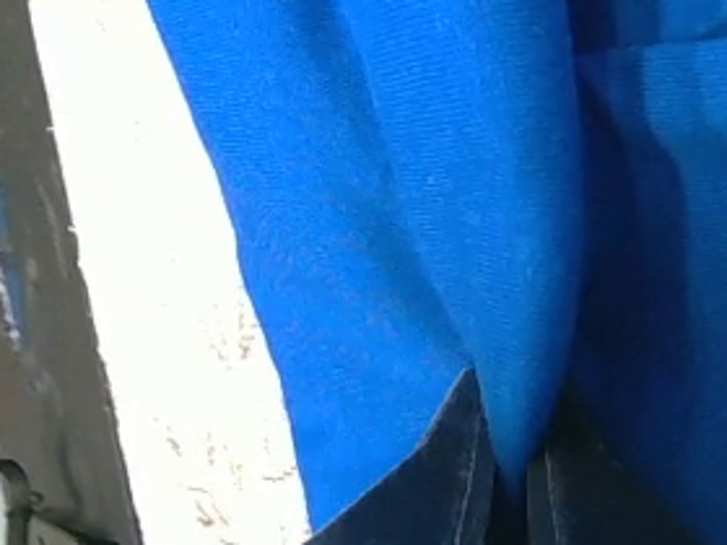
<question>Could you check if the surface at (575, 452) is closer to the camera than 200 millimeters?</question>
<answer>Yep.</answer>
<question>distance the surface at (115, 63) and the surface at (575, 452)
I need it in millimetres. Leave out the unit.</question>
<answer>186</answer>
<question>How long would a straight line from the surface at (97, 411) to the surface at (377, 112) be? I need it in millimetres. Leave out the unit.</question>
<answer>216</answer>
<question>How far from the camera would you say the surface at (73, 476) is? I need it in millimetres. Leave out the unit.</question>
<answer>356</answer>
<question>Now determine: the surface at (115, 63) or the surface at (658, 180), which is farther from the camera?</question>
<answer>surface at (115, 63)</answer>
